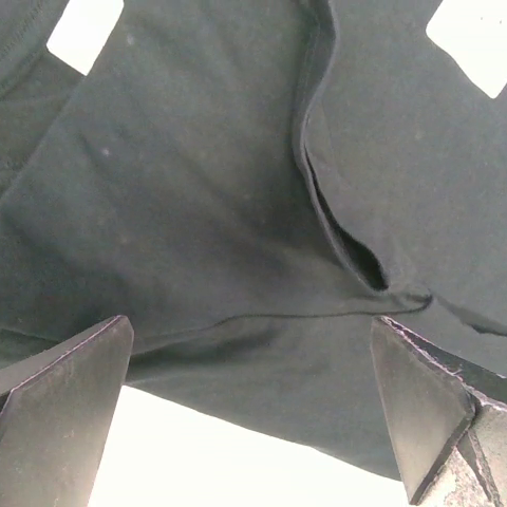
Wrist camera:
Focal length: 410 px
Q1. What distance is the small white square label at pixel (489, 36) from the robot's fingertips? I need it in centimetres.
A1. Around 17.4 centimetres.

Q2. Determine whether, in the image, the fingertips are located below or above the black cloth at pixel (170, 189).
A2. Below.

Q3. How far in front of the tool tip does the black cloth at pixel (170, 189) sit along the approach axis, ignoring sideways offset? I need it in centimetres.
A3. Around 5.8 centimetres.

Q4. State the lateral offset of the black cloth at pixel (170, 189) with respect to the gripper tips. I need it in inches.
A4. 1.4 inches to the left.

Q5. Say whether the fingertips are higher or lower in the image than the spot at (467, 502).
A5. Higher.

